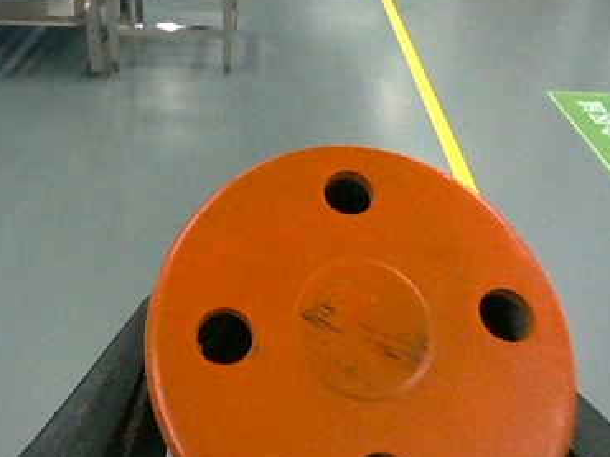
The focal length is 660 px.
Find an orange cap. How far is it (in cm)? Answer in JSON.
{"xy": [360, 358], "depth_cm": 6.6}
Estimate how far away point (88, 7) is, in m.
2.498
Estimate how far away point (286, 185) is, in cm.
7.2
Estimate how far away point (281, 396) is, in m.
0.065
